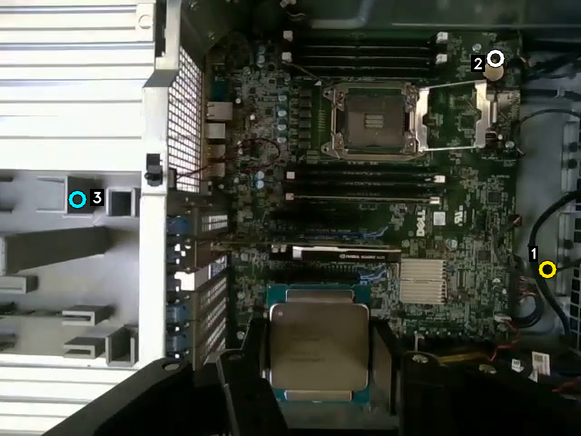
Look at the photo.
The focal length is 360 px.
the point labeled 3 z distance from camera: 36.7 centimetres
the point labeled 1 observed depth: 35.3 centimetres
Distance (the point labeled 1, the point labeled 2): 21.5 centimetres
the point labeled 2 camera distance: 34.9 centimetres
